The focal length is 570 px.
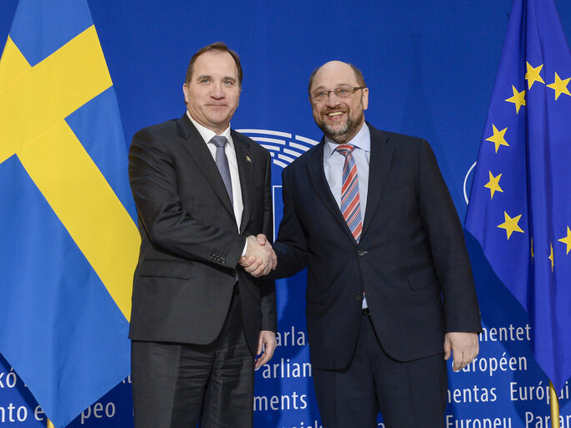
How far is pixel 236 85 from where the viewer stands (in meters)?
2.25

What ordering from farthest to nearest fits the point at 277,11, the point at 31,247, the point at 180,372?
the point at 277,11
the point at 31,247
the point at 180,372

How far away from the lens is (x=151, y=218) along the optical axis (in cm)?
200

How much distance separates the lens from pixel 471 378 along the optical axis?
3349mm

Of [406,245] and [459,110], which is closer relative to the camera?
[406,245]

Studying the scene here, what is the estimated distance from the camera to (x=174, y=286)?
2.00 m

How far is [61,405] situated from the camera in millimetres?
2352

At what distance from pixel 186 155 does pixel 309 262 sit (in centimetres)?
67

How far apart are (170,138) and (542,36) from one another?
192 cm

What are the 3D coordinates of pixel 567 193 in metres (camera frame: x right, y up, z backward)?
(1.34, 0.10, -2.75)

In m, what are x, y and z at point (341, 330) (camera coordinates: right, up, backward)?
(0.21, -0.44, -2.14)

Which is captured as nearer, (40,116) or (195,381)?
(195,381)

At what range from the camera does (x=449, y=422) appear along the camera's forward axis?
3307 mm

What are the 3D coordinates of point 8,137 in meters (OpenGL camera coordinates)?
(-1.14, 0.32, -2.34)

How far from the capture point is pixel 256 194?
2231 millimetres

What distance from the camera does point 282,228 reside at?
8.13 feet

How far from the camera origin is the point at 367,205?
7.13 ft

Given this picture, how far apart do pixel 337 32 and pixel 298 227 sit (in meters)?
1.50

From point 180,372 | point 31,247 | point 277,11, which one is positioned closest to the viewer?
point 180,372

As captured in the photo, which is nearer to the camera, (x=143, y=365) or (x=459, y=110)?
(x=143, y=365)

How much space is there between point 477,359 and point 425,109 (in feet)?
4.94

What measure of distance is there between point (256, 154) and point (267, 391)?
150cm

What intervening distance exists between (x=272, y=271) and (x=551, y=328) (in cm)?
142
